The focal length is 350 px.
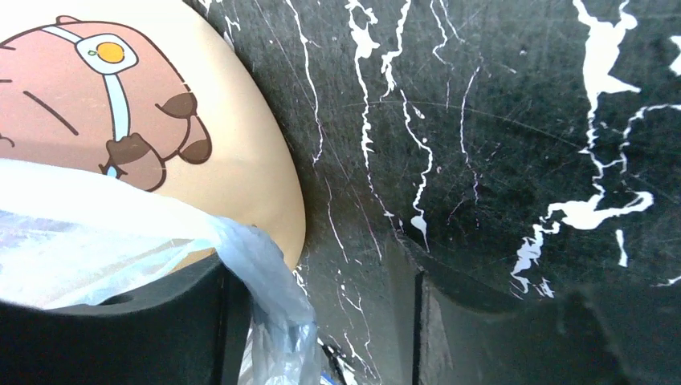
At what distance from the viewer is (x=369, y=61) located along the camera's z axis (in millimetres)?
114

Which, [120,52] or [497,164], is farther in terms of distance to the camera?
[120,52]

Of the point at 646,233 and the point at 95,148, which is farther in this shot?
the point at 95,148

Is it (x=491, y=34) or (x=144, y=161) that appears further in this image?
(x=144, y=161)

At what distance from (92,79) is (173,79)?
0.026 m

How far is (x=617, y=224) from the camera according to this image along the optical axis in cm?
8.6

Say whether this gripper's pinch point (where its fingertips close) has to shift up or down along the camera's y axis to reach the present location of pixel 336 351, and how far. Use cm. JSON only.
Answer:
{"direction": "down", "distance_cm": 11.0}

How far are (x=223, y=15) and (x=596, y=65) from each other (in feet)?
0.480

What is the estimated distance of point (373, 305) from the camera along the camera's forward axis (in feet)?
0.652

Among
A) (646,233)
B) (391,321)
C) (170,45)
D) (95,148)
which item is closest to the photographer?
(646,233)

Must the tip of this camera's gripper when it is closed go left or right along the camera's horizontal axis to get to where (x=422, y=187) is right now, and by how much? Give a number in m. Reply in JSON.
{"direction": "right", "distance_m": 0.037}

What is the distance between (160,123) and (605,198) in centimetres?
13.8

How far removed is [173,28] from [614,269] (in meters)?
0.174

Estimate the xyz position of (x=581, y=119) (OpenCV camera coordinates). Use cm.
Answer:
(5.6, -1.8, 8.0)

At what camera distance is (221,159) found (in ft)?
0.448

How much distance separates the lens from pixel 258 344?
121 mm

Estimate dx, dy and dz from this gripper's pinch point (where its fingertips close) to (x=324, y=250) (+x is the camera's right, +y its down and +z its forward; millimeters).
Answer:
(-2, 15, 57)

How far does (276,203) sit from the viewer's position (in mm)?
160

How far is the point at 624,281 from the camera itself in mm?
92

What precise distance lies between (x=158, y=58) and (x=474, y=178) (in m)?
0.123

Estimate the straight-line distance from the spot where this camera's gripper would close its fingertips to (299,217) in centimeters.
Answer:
3.8

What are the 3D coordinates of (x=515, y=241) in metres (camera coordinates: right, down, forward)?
(0.055, 0.014, 0.110)

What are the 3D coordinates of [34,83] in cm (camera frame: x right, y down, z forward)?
(-9.5, -3.5, 10.6)

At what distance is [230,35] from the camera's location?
0.160 meters

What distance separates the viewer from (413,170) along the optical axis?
0.409 feet

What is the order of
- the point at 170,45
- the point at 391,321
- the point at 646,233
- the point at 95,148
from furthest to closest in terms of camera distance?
the point at 391,321, the point at 170,45, the point at 95,148, the point at 646,233
